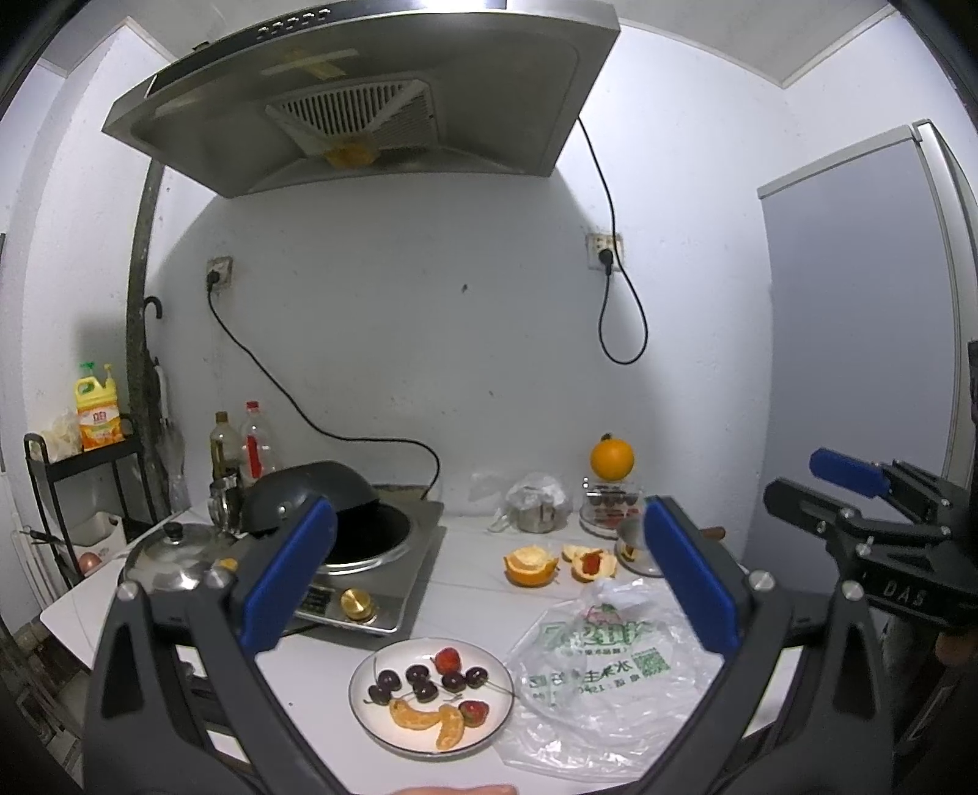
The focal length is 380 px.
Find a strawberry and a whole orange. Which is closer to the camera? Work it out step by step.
Strawberry: at (592, 563), depth ≈ 60.0 cm
Whole orange: at (612, 460), depth ≈ 72.6 cm
Compare the depths: 60.0 < 72.6
Closer: strawberry
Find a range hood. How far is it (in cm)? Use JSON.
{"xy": [367, 92], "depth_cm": 49.2}
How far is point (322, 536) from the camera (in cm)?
10.2
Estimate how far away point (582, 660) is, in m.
0.40
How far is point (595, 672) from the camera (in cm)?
37.0
